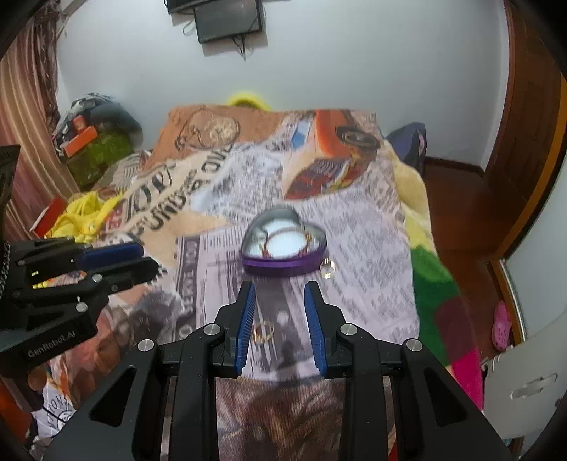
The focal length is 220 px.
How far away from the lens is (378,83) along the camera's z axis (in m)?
1.035

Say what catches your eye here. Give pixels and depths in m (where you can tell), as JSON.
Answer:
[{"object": "purple heart-shaped tin", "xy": [283, 264], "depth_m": 0.234}, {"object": "gold ring", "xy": [327, 267]}, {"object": "bangle", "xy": [285, 243]}]

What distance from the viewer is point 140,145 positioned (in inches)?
58.43

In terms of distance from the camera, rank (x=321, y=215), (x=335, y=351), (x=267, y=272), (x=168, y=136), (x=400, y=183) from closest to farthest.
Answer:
(x=335, y=351)
(x=267, y=272)
(x=321, y=215)
(x=400, y=183)
(x=168, y=136)

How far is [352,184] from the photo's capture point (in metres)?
0.361

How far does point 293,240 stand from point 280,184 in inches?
5.36

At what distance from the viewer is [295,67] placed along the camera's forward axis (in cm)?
104.7

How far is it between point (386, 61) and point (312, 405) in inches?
62.04

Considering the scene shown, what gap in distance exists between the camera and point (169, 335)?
19.2 cm

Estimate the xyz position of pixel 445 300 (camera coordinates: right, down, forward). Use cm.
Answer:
(19.9, 7.8, 19.3)

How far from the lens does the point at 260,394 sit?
149 millimetres

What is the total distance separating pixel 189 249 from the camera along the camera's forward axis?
0.987ft

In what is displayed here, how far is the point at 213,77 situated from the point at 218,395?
155.2 cm

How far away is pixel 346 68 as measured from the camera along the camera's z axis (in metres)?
1.005

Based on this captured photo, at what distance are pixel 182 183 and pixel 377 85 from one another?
53.15 inches

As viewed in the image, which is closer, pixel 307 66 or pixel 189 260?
pixel 189 260

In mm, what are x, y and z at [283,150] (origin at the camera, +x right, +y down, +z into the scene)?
(18, -215, 532)

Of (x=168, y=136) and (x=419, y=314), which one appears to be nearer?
(x=419, y=314)
